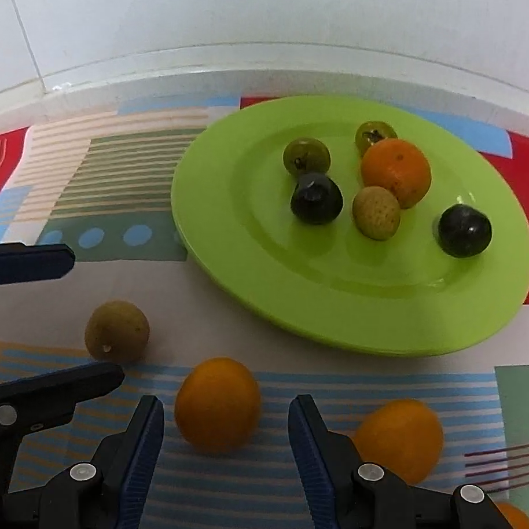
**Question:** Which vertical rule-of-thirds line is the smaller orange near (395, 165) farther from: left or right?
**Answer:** left

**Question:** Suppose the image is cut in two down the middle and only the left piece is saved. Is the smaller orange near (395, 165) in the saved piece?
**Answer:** no

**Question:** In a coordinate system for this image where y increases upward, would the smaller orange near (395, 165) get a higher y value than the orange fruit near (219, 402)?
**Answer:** yes

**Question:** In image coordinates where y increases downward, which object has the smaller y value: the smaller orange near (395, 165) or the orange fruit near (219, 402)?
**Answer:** the smaller orange

